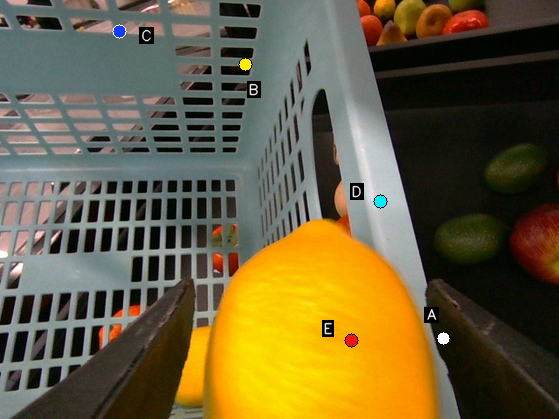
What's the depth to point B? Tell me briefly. The distance from the camera to point B is 25.4 cm.
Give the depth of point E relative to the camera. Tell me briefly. The z-distance from the camera to point E is 8.3 cm.
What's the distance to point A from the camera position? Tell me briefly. In this image, the depth of point A is roughly 8.7 cm.
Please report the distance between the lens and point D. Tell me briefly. The camera sees point D at a depth of 13.6 cm.
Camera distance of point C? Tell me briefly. Looking through the camera, point C is about 21.5 cm away.
